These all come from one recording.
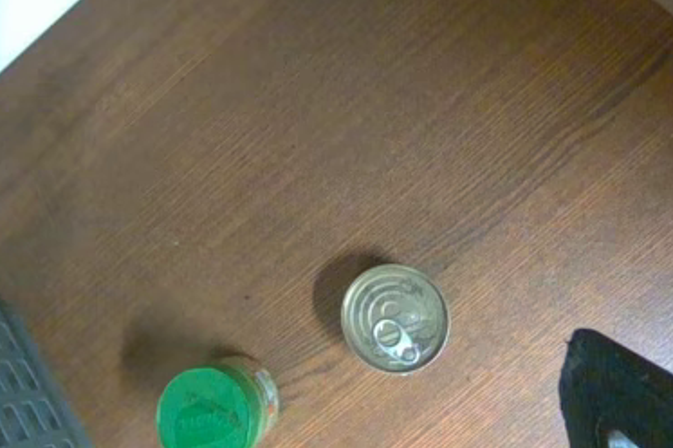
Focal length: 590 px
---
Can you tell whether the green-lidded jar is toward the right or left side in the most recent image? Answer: left
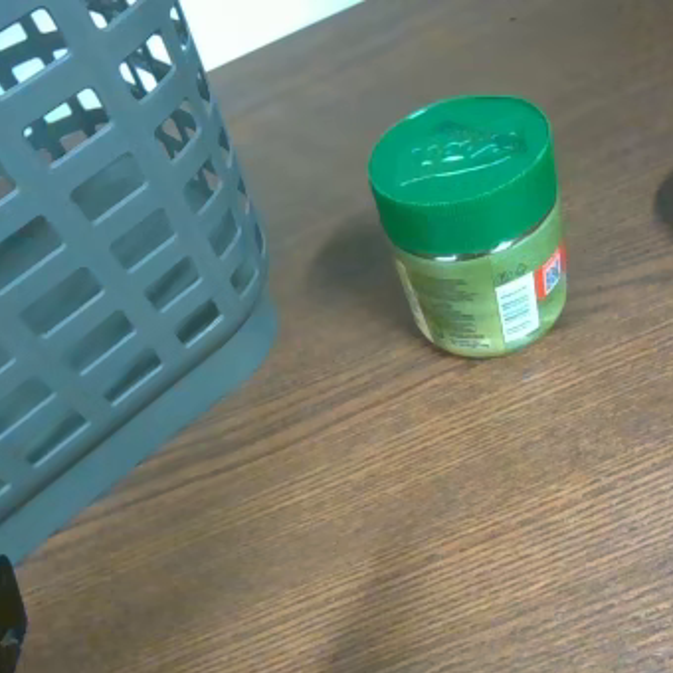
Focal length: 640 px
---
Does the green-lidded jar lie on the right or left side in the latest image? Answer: right
